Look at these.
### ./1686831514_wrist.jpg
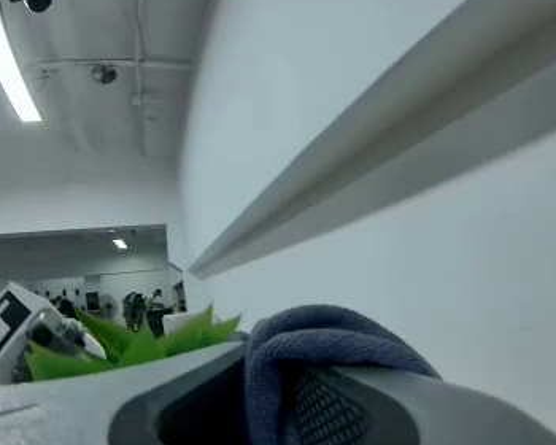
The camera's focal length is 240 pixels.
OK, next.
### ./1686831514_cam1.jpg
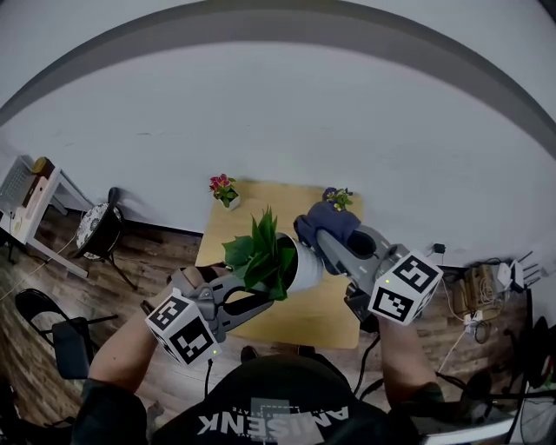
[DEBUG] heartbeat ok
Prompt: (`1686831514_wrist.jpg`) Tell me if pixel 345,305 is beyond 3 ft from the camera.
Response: no

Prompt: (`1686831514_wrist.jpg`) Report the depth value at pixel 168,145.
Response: 9.9 ft

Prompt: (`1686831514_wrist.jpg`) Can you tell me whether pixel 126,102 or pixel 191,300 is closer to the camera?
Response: pixel 126,102

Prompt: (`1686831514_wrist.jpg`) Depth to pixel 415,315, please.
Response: 1.6 ft

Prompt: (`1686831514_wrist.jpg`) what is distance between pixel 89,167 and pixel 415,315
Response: 12.4 ft

